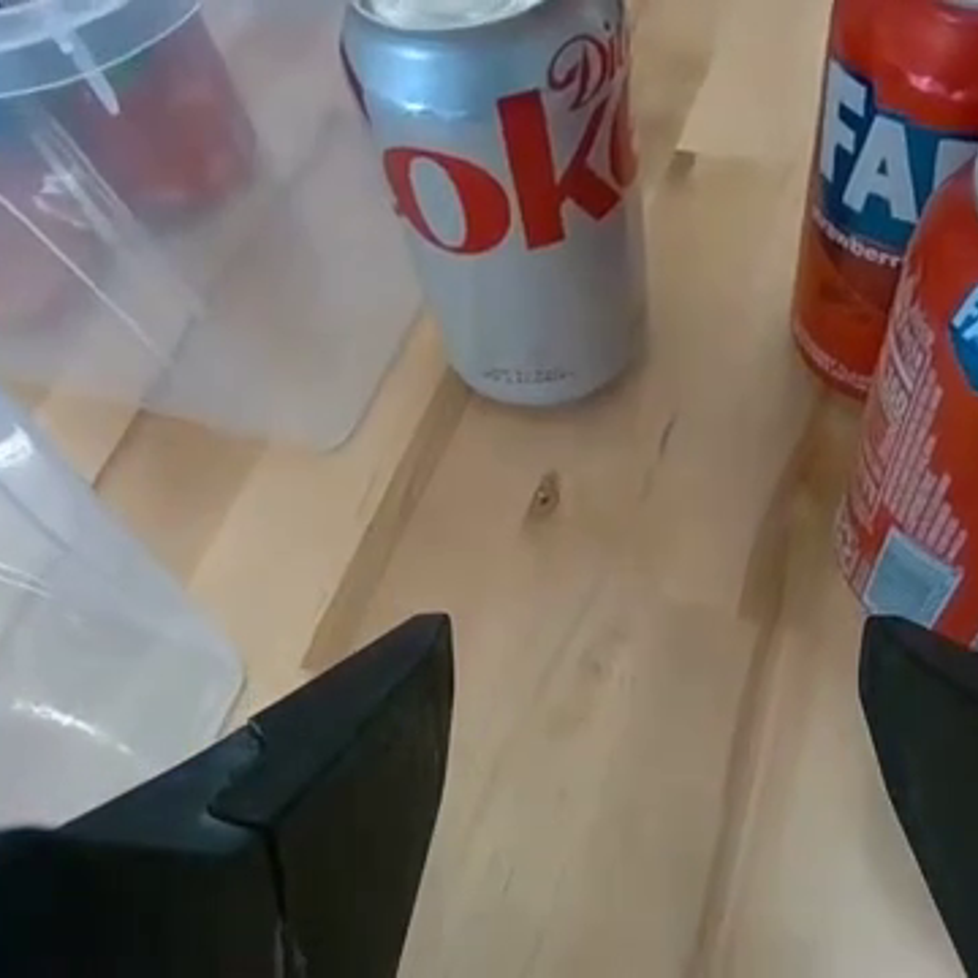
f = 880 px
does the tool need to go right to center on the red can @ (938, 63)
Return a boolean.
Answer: true
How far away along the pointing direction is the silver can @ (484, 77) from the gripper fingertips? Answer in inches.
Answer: 3.8in
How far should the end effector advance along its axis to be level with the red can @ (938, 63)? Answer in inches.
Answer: 3.6in
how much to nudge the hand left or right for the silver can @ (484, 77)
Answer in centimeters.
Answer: 3.0cm left
